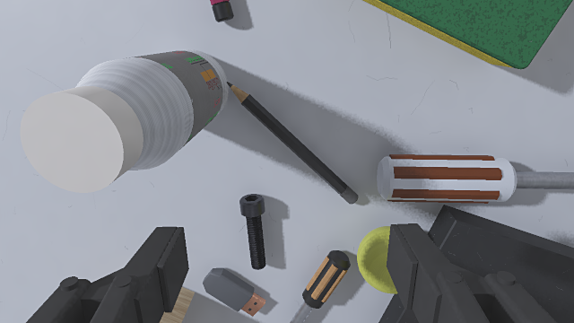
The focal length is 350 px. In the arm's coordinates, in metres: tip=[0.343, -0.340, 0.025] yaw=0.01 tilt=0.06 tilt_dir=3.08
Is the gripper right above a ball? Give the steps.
Ball: at (376, 259)
Where the gripper would land: (295, 164)
Offset right in the picture ≈ 0.047 m
Offset up in the picture ≈ -0.044 m
Picture right, in the arm's axes = (cos(yaw), sin(yaw)) = (cos(0.01), sin(0.01)) = (1.000, 0.010)
Picture up, in the arm's axes = (-sin(yaw), cos(yaw)) = (-0.010, 1.000)
Move = offset right * picture right + offset up * picture up = 0.047 * (1.000, 0.010) + (-0.044) * (-0.010, 1.000) = (0.047, -0.044) m
Goal = tip + move = (0.343, -0.340) + (0.047, -0.044) = (0.390, -0.384) m
Length of the move = sqrt(0.047^2 + (-0.044)^2) = 0.064 m
Lined up (within 0.02 m)? 0.064 >= 0.02, so no
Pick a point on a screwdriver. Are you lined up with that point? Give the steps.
Screwdriver: at (323, 283)
Where the gripper would land: (295, 164)
Offset right in the picture ≈ 0.018 m
Offset up in the picture ≈ -0.076 m
Picture right, in the arm's axes = (cos(yaw), sin(yaw)) = (cos(0.01), sin(0.01)) = (1.000, 0.010)
Picture up, in the arm's axes = (-sin(yaw), cos(yaw)) = (-0.010, 1.000)
Move = offset right * picture right + offset up * picture up = 0.018 * (1.000, 0.010) + (-0.076) * (-0.010, 1.000) = (0.019, -0.076) m
Goal = tip + move = (0.343, -0.340) + (0.019, -0.076) = (0.362, -0.416) m
Length of the move = sqrt(0.019^2 + (-0.076)^2) = 0.078 m
Lined up (within 0.02 m)? 0.078 >= 0.02, so no
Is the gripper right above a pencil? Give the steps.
Pencil: at (294, 144)
Where the gripper would land: (295, 164)
Offset right in the picture ≈ -0.001 m
Offset up in the picture ≈ 0.015 m
Picture right, in the arm's axes = (cos(yaw), sin(yaw)) = (cos(0.01), sin(0.01)) = (1.000, 0.010)
Picture up, in the arm's axes = (-sin(yaw), cos(yaw)) = (-0.010, 1.000)
Move = offset right * picture right + offset up * picture up = -0.001 * (1.000, 0.010) + 0.015 * (-0.010, 1.000) = (-0.001, 0.015) m
Goal = tip + move = (0.343, -0.340) + (-0.001, 0.015) = (0.342, -0.325) m
Length of the move = sqrt((-0.001)^2 + 0.015^2) = 0.015 m
Lined up (within 0.02 m)? 0.015 < 0.02, so yes
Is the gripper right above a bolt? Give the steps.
Bolt: at (255, 227)
Where the gripper would land: (295, 164)
Offset right in the picture ≈ -0.025 m
Offset up in the picture ≈ -0.038 m
Picture right, in the arm's axes = (cos(yaw), sin(yaw)) = (cos(0.01), sin(0.01)) = (1.000, 0.010)
Picture up, in the arm's axes = (-sin(yaw), cos(yaw)) = (-0.010, 1.000)
Move = offset right * picture right + offset up * picture up = -0.025 * (1.000, 0.010) + (-0.038) * (-0.010, 1.000) = (-0.025, -0.038) m
Goal = tip + move = (0.343, -0.340) + (-0.025, -0.038) = (0.318, -0.378) m
Length of the move = sqrt((-0.025)^2 + (-0.038)^2) = 0.045 m
Lined up (within 0.02 m)? 0.045 >= 0.02, so no
